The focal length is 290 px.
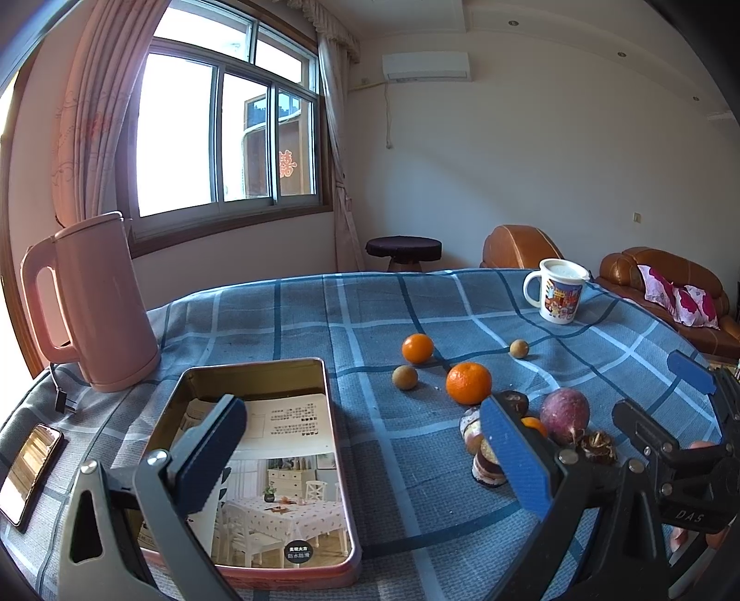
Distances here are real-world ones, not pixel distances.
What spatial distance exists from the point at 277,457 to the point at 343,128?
2.50 metres

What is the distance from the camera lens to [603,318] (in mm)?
377

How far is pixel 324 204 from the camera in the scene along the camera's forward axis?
2254mm

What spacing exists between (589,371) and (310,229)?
2.05m

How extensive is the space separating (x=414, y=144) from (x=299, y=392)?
99.15 inches

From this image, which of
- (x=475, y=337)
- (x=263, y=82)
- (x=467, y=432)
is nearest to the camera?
(x=467, y=432)

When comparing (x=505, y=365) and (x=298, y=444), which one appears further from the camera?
(x=505, y=365)

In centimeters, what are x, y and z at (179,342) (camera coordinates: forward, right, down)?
(36.8, -28.1, 4.1)

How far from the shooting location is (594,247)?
189.1 centimetres

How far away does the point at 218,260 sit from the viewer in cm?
127.5

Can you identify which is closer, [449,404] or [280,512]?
[280,512]

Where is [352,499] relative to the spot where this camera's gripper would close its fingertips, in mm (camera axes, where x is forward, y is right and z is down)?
(44, -7, 98)

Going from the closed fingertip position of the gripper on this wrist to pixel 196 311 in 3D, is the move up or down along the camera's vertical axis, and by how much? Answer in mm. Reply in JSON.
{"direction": "up", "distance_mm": 43}

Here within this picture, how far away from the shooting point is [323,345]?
0.37 metres

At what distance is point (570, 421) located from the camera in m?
0.18

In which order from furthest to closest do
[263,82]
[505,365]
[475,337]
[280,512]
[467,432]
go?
[263,82] > [475,337] > [505,365] > [467,432] > [280,512]

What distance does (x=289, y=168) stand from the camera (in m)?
1.88

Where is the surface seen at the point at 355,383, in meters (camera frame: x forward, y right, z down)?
(0.299, -0.006, 0.073)

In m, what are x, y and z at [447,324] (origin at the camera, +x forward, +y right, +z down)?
(0.426, 0.132, 0.013)

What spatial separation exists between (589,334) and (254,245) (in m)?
1.60

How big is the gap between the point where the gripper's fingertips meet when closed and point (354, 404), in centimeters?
14.8

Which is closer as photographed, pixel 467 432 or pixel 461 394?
pixel 467 432

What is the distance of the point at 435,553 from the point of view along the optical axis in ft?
0.42

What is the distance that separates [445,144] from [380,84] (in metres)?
0.87

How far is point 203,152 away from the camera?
1.12 meters

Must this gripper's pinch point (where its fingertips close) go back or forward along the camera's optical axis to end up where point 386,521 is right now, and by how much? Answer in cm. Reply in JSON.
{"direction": "forward", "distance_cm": 2.4}

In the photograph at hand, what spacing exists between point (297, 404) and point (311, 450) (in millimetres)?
63
